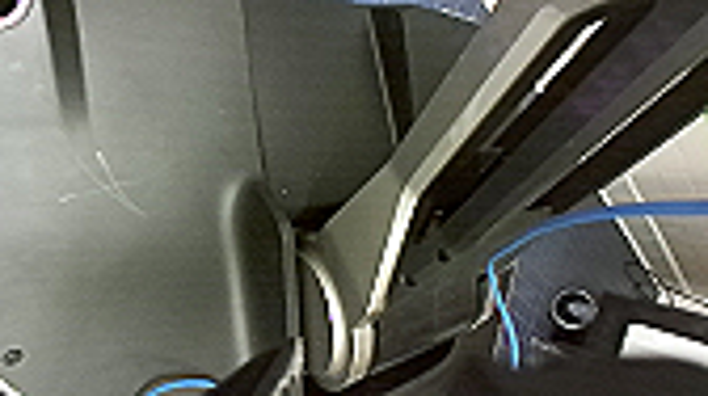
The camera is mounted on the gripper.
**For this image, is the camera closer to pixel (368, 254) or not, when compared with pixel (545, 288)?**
yes

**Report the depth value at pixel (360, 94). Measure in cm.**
43.6

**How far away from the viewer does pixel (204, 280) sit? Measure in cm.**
29.9

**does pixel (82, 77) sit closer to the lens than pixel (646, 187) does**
yes

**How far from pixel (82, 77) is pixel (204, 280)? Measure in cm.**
16.9

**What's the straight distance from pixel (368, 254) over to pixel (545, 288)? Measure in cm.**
122.4

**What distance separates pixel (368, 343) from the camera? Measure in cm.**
27.4

